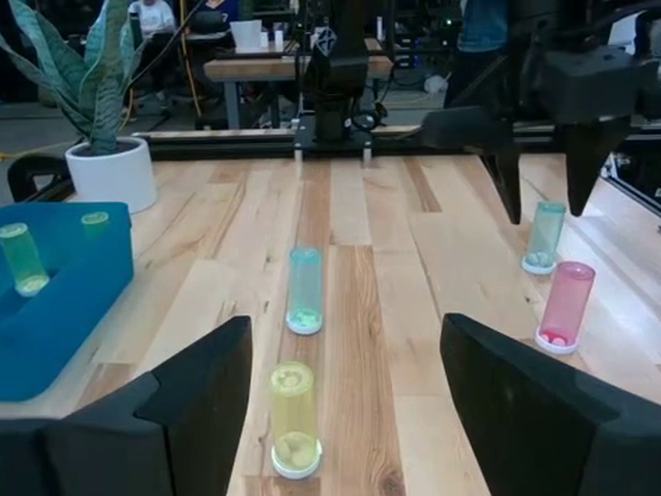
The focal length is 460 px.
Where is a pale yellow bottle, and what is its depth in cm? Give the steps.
Location: (293, 404)
Endpoints: (270, 421), (317, 419)
Span in pixels = √((317 − 270)² + (421 − 419)²) = 47 px
Actual span ≈ 2.4 cm
Distance from the camera = focal length × actual span ÷ span in pixels = 460 × 2.4 ÷ 47 = 23.5 cm
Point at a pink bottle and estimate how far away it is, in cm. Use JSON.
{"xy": [573, 279], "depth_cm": 29.7}
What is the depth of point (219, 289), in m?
0.408
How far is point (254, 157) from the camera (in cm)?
75.4
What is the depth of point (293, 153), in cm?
74.5
